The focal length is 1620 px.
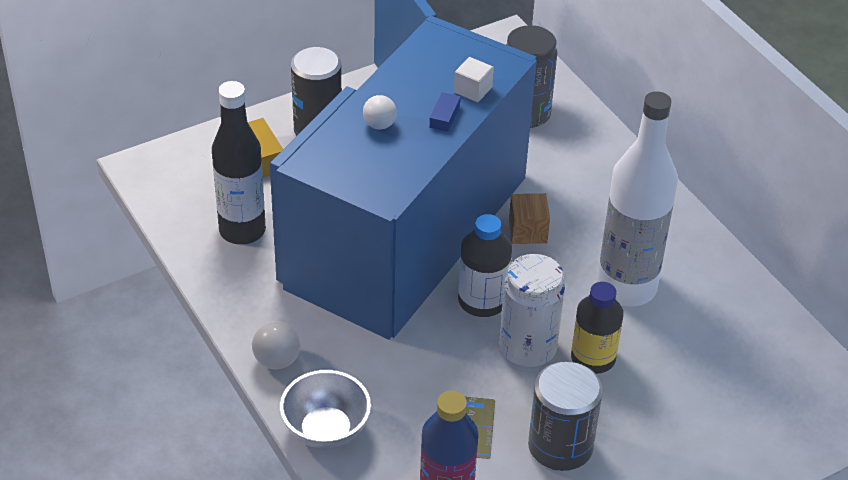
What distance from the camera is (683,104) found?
2158 mm

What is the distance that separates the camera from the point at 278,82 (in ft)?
8.963

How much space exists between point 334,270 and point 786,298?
22.23 inches

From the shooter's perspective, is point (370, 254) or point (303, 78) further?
point (303, 78)

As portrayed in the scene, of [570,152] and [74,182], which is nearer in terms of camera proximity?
[570,152]

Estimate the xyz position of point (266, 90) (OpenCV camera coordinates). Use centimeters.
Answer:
(-26.5, -25.1, 273.0)

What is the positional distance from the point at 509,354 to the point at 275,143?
1.484 ft

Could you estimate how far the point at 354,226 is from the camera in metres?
1.847

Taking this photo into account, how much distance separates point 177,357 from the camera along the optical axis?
8.925 ft

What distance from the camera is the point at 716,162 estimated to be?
2137 millimetres

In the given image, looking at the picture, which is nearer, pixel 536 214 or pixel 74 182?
pixel 536 214

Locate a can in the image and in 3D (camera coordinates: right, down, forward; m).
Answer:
[564, 416], at (0.151, 0.190, 1.745)

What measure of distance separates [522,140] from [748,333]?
37.7cm

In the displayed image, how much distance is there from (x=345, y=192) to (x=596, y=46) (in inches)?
24.29

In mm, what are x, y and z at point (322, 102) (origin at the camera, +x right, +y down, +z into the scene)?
(-133, -181, 2132)

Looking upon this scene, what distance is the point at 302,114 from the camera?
2.152 m

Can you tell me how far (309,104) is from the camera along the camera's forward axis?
2134 mm

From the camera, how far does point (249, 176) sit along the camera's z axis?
1978 millimetres

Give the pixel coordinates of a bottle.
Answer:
[484,268]
